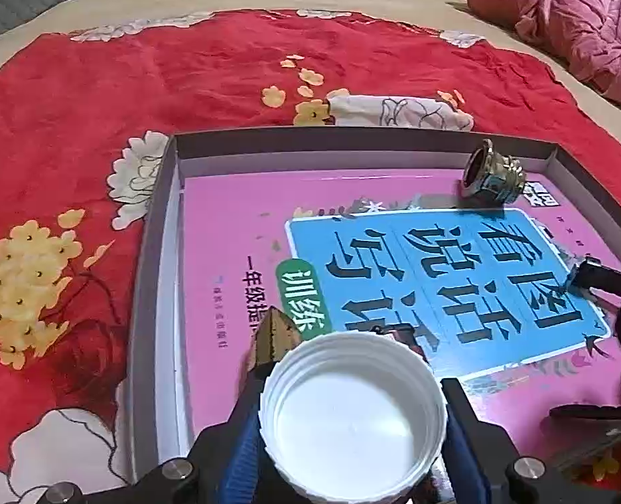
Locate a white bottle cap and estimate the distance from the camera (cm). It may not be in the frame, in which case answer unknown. (352, 422), 11 centimetres
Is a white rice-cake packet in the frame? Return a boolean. false
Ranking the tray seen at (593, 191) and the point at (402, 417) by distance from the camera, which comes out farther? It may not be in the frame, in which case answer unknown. The tray seen at (593, 191), I'd say.
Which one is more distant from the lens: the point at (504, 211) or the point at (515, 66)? The point at (515, 66) is further away.
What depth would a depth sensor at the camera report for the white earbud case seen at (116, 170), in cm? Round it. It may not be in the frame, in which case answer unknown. unknown
